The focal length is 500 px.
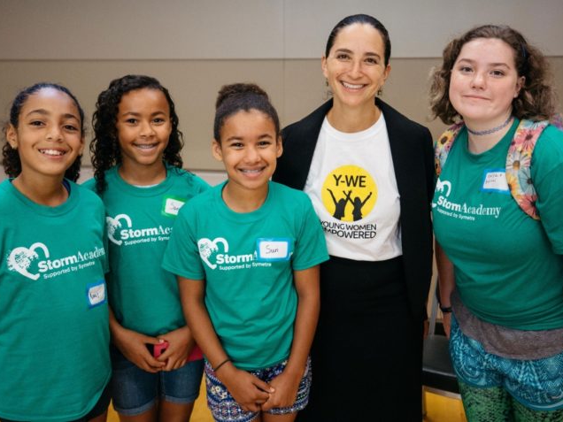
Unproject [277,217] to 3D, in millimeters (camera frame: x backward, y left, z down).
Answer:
(-1560, 12, 20)

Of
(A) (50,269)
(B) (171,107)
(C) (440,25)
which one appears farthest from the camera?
(C) (440,25)

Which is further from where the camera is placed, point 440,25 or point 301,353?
point 440,25

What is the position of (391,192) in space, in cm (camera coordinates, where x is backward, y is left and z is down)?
(-167, -37, -6)

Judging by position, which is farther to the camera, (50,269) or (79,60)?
(79,60)

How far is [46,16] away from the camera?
12.2ft

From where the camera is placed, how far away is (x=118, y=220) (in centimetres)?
164

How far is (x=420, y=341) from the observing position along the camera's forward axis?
1.84 m

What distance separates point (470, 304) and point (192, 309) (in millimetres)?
892

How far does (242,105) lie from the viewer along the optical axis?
157cm

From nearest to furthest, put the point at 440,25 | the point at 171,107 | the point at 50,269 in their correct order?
the point at 50,269 → the point at 171,107 → the point at 440,25

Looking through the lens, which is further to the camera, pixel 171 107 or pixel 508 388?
pixel 171 107

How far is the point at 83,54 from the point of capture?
3.73 meters

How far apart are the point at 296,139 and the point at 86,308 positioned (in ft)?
2.88

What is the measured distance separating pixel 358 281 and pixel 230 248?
1.54 ft

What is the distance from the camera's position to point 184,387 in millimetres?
1770

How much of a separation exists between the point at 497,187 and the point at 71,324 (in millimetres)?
1296

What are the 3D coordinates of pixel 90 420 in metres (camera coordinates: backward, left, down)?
(-1.61, 0.62, 0.68)

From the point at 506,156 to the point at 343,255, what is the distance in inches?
23.7

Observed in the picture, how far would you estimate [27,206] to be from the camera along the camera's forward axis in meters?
1.42

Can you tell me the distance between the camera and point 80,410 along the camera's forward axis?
1.49 meters

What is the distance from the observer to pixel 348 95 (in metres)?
1.61

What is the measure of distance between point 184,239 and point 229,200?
0.62 feet
